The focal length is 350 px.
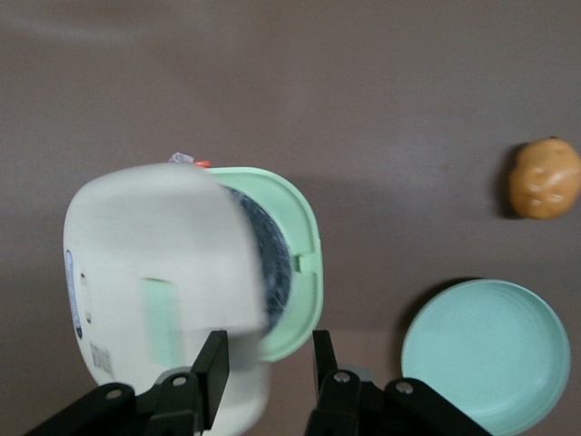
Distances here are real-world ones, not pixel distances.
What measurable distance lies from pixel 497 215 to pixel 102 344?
1.414 feet

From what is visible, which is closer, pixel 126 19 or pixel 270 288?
pixel 270 288

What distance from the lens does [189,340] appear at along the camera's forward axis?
162mm

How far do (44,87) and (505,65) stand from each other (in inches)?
21.91

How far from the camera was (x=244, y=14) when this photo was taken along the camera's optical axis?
0.412 metres

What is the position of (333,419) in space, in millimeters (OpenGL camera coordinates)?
(9, -46, -80)

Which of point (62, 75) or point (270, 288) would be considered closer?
point (270, 288)

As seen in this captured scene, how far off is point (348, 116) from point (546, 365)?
0.388 meters

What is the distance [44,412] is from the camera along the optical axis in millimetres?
454

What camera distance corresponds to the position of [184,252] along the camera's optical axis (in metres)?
0.156

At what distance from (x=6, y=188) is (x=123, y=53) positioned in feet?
0.737

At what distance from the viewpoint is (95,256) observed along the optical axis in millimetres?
169

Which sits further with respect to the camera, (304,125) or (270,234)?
(304,125)

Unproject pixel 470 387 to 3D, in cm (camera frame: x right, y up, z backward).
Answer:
(21.9, -21.0, -43.2)

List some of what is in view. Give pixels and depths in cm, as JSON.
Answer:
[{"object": "dark pot", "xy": [272, 254], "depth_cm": 25.7}, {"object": "pale green plate", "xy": [486, 354], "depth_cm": 43.0}]

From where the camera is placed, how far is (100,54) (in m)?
0.420

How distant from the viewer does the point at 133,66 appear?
16.54 inches

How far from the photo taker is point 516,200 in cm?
39.7
